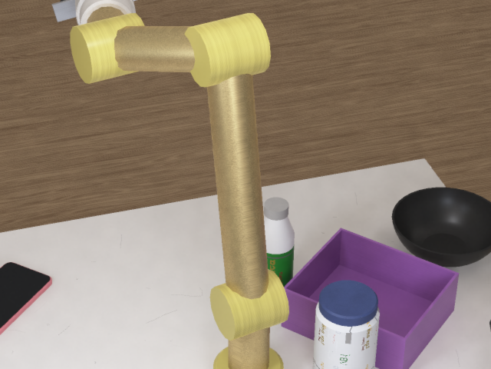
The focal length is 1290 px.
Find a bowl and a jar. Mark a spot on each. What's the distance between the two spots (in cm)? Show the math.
Bowl: at (444, 225), depth ≈ 176.2 cm
Jar: at (346, 327), depth ≈ 143.7 cm
Gap in the image plane ≈ 19.0 cm
Depth gap = 176.2 - 143.7 = 32.5 cm
Straight-line distance = √(gap in the image plane² + depth gap²) = √(19.0² + 32.5²) = 37.6 cm
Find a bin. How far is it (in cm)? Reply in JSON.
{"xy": [393, 287], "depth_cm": 166.3}
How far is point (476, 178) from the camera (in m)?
3.354
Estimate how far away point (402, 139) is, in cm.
350.0
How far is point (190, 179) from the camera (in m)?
3.340
